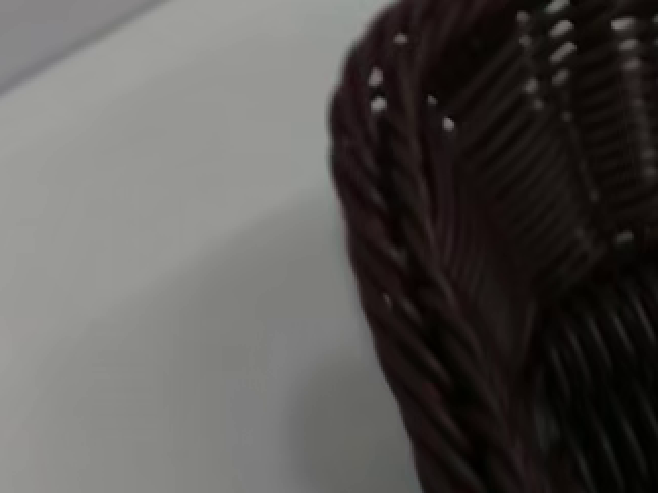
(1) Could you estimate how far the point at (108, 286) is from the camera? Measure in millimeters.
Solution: approximately 356mm
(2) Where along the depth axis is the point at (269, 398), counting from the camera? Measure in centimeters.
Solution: approximately 33.3cm
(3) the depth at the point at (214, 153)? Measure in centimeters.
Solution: approximately 37.0cm
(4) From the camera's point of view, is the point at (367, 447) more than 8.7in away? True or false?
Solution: true
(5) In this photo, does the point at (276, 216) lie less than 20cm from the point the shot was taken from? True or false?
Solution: false
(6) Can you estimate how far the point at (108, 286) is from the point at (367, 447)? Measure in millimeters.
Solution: approximately 89mm
